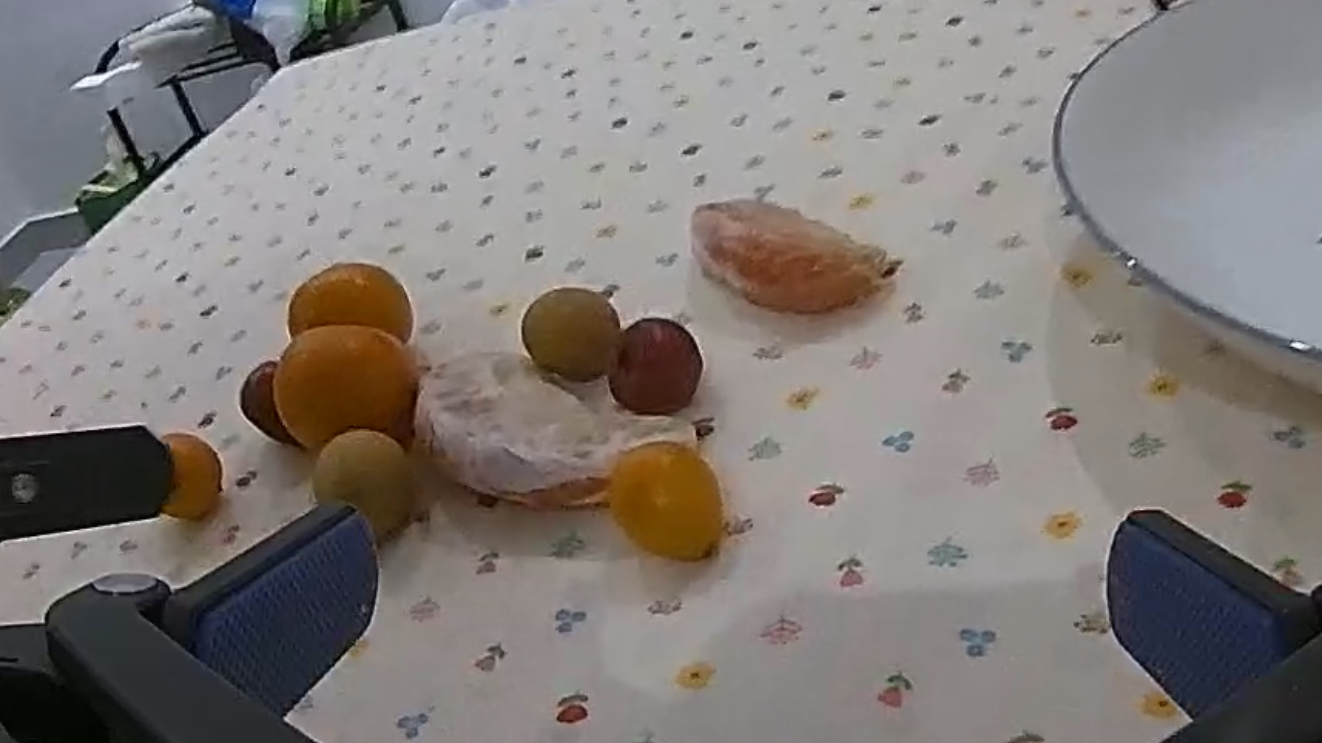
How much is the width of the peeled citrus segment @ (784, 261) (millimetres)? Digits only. 28
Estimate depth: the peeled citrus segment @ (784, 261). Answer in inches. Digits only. 11.9
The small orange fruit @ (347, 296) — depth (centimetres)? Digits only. 31.6
